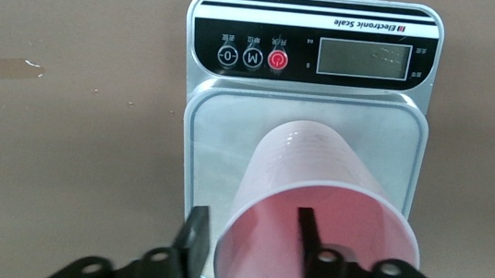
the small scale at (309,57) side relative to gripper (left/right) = Right.
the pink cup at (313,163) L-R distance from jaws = Right: 2.6 cm.
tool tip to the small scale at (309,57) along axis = 5.3 cm.
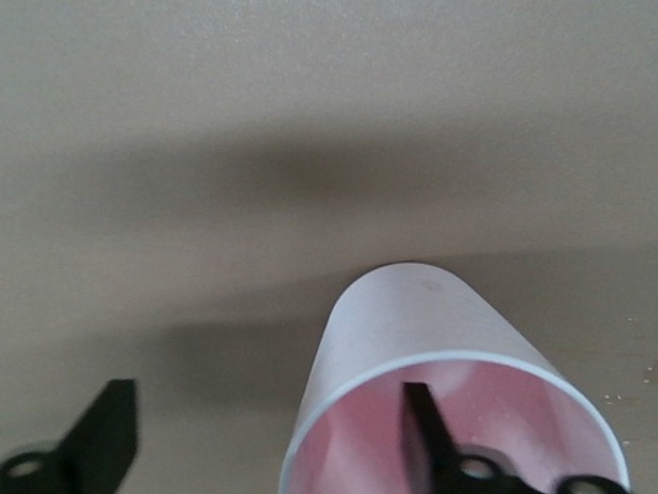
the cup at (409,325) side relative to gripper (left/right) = Right.
